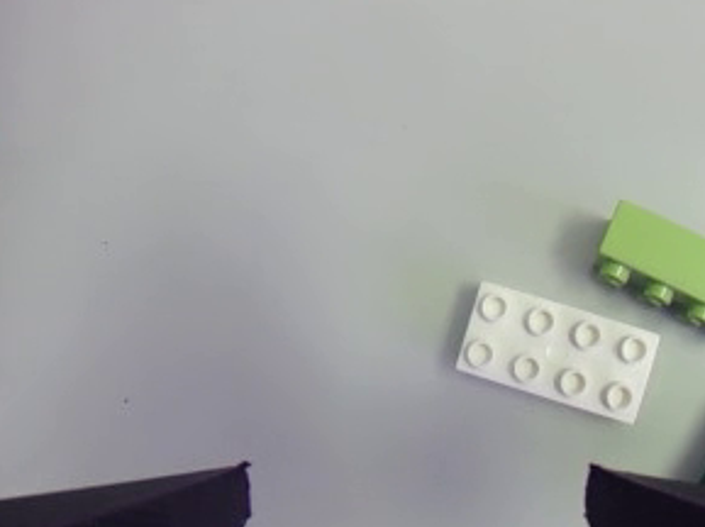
Which would be the incorrect pick if the instruction was 'take the one on the left in this view', the lime brick located at (691, 272) or the white eight-stud brick located at (557, 352)?
A. the white eight-stud brick B. the lime brick
B
Which way in the image would the lime brick located at (691, 272) need to slide to cover the white eight-stud brick located at (557, 352), left or right?
A. left B. right
A
Reading the image line by line, starting at the top like a page of text, which of the white eight-stud brick located at (557, 352) or the lime brick located at (691, 272) comes earlier?
A. the white eight-stud brick B. the lime brick
B
